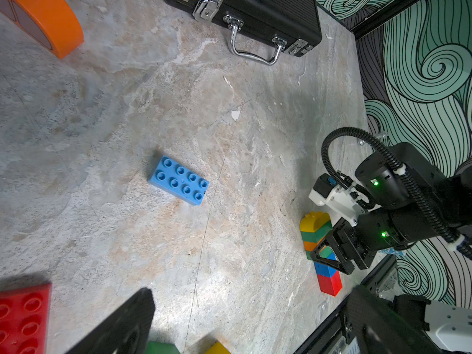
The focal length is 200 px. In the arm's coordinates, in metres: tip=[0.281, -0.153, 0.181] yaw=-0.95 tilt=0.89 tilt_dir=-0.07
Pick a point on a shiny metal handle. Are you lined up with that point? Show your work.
Shiny metal handle: pixel (236, 24)
Where the gripper would land if lowered vertically: (159, 249)
Gap right in the picture ≈ 0.079 m
Gap up in the picture ≈ 0.306 m
Picture right, in the arm's axes = (cos(yaw), sin(yaw)) = (cos(-0.95), sin(-0.95)) = (0.582, -0.813)
Picture up, in the arm's axes = (-sin(yaw), cos(yaw)) = (0.813, 0.582)
Move = gap right · picture right + gap up · picture up = 0.079 · (0.582, -0.813) + 0.306 · (0.813, 0.582) = (0.295, 0.114) m
Goal = tip + move = (0.281, -0.153) + (0.295, 0.114) = (0.576, -0.039) m
Distance to move = √(0.295² + 0.114²) = 0.316 m
Lined up (within 0.02 m)? 0.316 ≥ 0.02, so no
